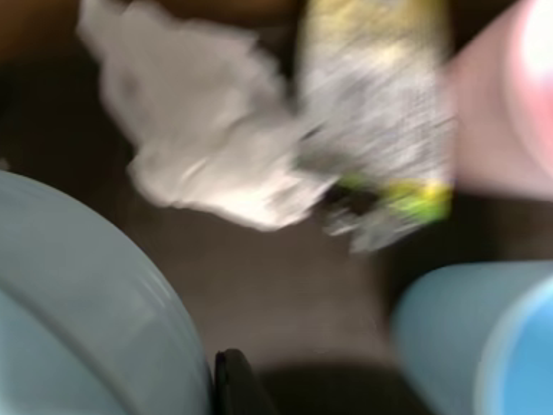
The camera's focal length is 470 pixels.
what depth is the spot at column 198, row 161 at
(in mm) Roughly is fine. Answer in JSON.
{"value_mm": 178}
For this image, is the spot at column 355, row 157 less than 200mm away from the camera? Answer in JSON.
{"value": true}
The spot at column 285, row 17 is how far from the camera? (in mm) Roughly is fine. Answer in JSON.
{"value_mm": 213}
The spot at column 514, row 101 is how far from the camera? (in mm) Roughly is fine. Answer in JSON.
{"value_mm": 138}
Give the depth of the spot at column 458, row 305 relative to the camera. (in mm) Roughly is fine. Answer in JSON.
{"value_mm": 164}
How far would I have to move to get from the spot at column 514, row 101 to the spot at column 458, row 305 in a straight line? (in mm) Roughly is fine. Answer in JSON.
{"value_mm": 67}
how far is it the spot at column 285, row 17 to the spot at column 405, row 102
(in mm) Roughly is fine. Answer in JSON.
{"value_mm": 80}
